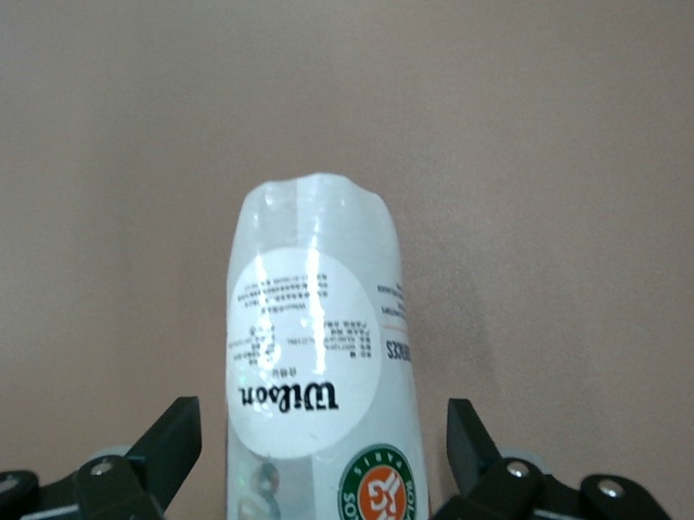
Estimate depth: the spot at column 399, row 145. In meters, please. Format: JSON
Answer: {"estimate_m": 0.240}
What's the depth of the spot at column 91, row 463 in this frame? In meters, please. Format: JSON
Answer: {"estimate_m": 0.105}
Do you think the spot at column 444, row 106 or the spot at column 639, row 499 is closer to the camera? Format: JSON
Answer: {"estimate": "spot at column 639, row 499"}
I'm trying to figure out if the spot at column 149, row 63 or the spot at column 574, row 74 is closer to the camera. Which? Format: JSON
Answer: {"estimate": "spot at column 574, row 74"}
Quick one: depth of the spot at column 166, row 356? In meters, please. Format: JSON
Answer: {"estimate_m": 0.226}
Measure how far the spot at column 399, row 145 and the spot at column 166, row 356 are from each other. In meters, please. Format: JSON
Answer: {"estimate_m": 0.174}
